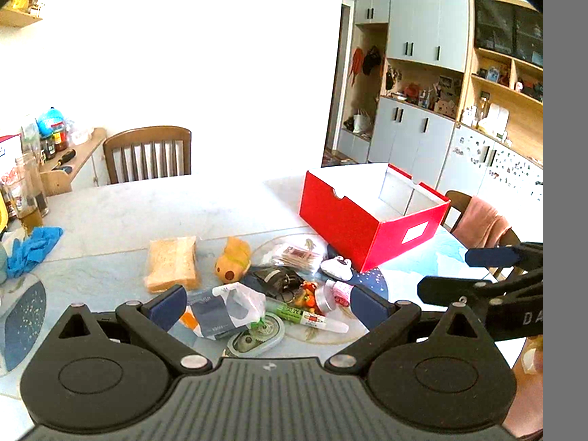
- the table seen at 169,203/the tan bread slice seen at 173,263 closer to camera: the tan bread slice
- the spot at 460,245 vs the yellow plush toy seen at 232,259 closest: the yellow plush toy seen at 232,259
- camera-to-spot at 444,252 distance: 0.479 m
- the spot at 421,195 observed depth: 0.530 m
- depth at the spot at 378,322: 0.101 m
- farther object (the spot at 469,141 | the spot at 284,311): the spot at 469,141
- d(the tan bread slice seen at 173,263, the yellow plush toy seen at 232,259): 0.095 m
